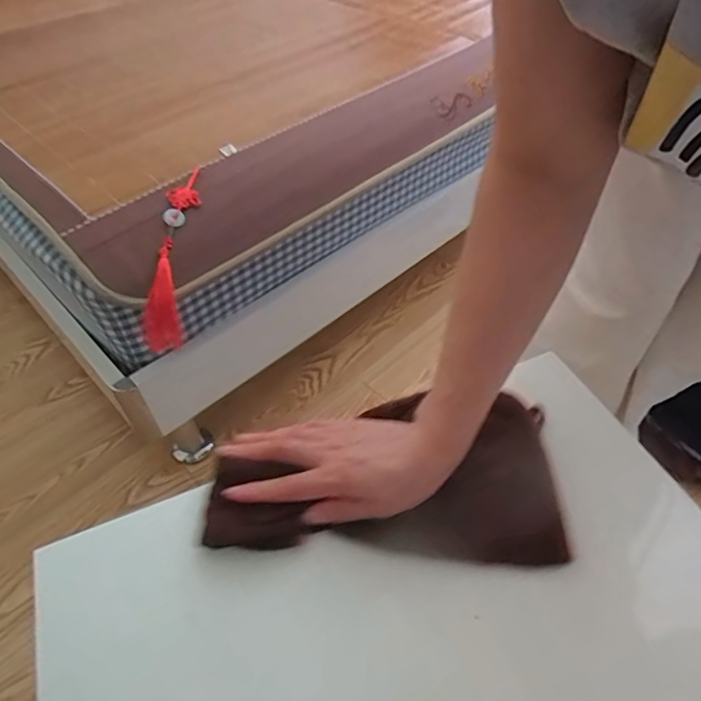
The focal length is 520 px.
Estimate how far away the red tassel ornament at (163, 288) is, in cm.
69.4
